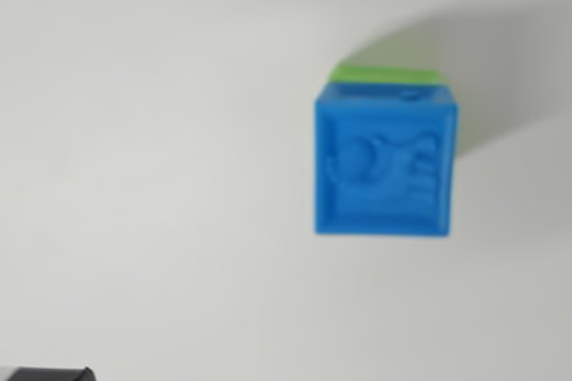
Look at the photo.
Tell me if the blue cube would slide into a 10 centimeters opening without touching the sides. Yes.
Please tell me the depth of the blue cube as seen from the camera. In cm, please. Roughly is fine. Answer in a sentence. Looking through the camera, the blue cube is about 26 centimeters away.
